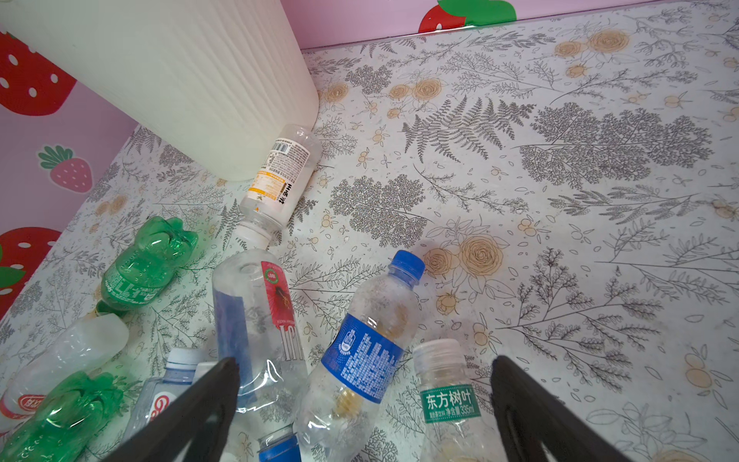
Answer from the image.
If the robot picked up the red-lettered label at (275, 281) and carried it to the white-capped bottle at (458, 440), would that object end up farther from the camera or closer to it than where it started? closer
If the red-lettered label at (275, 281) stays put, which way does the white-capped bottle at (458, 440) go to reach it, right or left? left
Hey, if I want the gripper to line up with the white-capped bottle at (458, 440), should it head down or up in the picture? down
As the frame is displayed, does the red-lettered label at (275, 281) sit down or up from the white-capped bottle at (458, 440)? up
